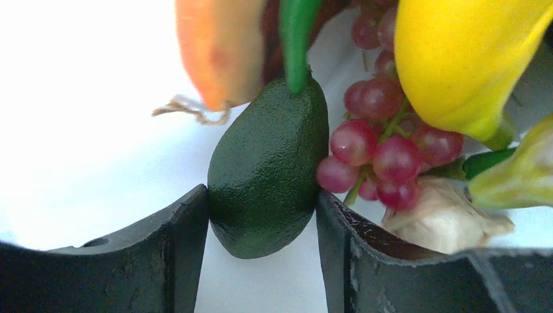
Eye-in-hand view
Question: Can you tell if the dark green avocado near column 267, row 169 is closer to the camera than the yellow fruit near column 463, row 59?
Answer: no

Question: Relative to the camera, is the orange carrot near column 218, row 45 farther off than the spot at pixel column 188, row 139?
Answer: no

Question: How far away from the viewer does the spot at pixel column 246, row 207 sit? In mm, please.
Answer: 126 mm

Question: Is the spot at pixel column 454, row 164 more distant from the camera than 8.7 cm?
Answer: yes

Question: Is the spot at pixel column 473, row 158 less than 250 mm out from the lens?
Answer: yes

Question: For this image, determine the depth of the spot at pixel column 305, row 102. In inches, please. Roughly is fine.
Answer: 5 in

